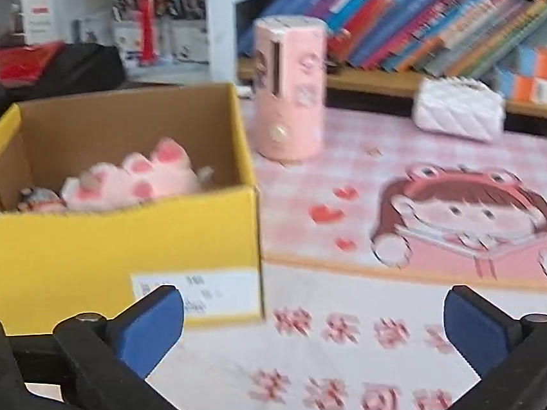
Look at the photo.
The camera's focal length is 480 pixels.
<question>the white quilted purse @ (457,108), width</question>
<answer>5.0 inches</answer>
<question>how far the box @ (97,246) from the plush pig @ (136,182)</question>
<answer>2.6 inches</answer>
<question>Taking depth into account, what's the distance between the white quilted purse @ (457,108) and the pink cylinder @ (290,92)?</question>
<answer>9.2 inches</answer>
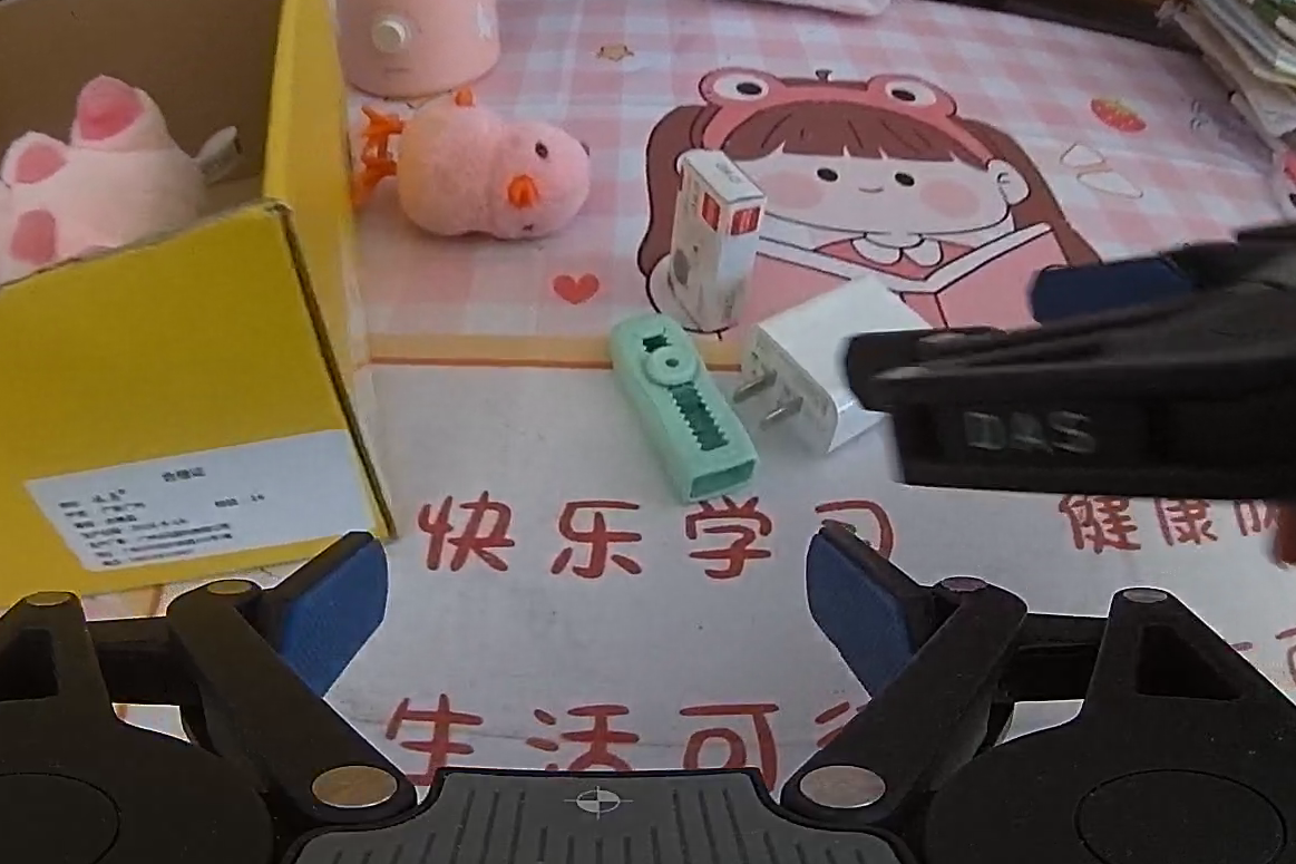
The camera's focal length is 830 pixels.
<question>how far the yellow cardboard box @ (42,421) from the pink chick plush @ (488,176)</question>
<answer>7.1 inches</answer>
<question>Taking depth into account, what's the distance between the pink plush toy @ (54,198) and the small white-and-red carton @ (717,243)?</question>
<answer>7.7 inches</answer>
